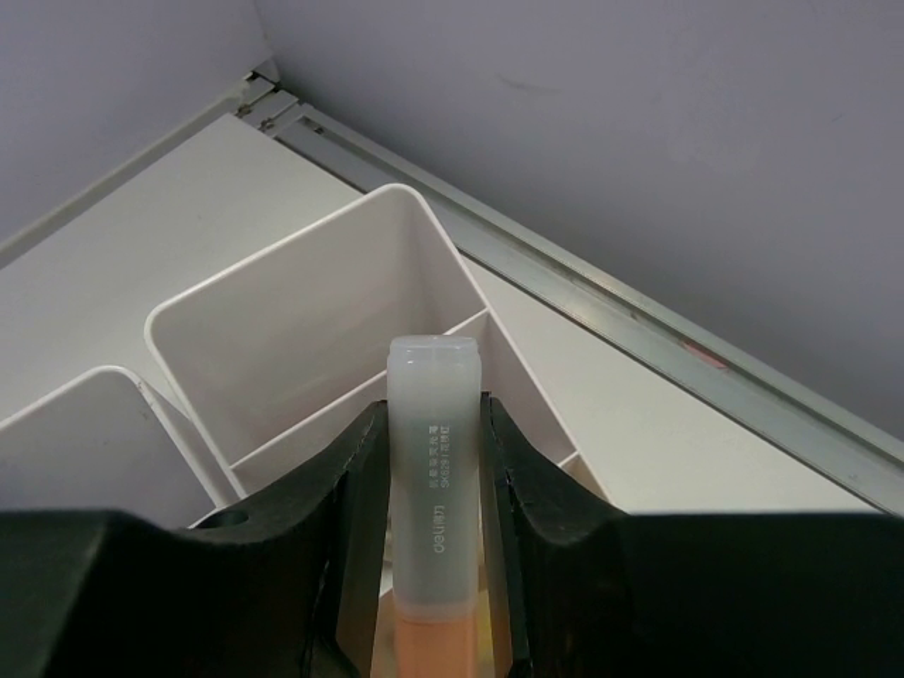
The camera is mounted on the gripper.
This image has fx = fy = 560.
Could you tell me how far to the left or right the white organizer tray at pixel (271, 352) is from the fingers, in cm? left by 6.0 centimetres
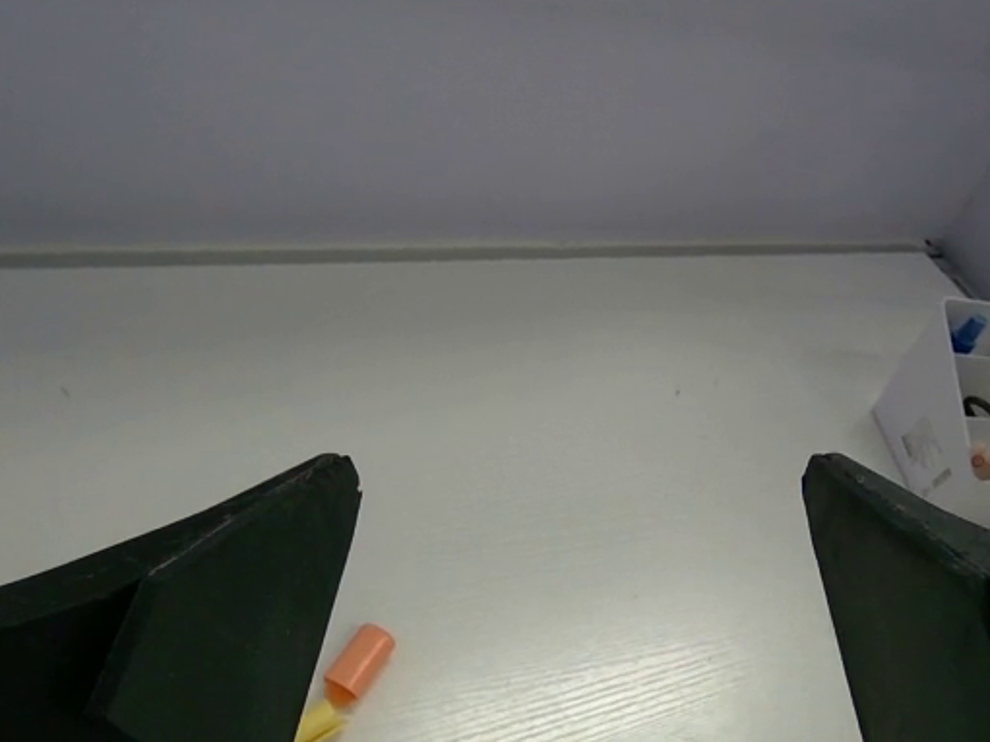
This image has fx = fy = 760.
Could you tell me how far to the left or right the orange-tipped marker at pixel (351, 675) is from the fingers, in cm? left by 13.7 centimetres
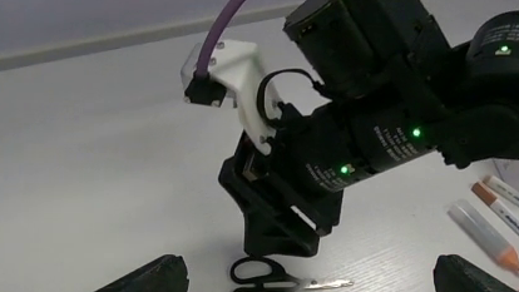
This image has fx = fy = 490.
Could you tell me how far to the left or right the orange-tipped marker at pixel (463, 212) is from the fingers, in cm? right by 15.5 centimetres
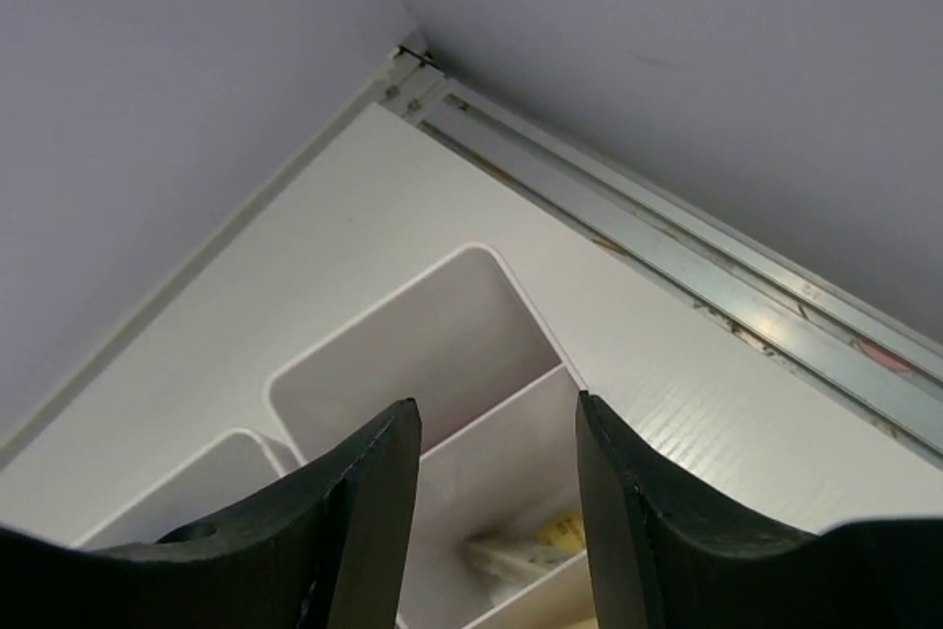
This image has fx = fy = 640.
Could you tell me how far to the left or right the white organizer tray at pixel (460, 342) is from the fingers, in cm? left by 1.7 centimetres
